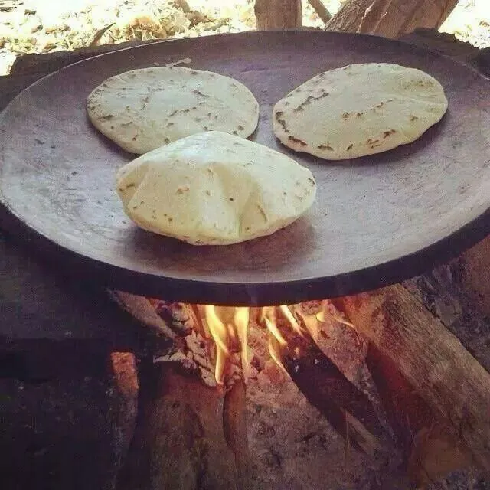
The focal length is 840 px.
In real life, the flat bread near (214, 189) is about 157 millimeters long.
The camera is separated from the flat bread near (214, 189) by 670 millimeters.
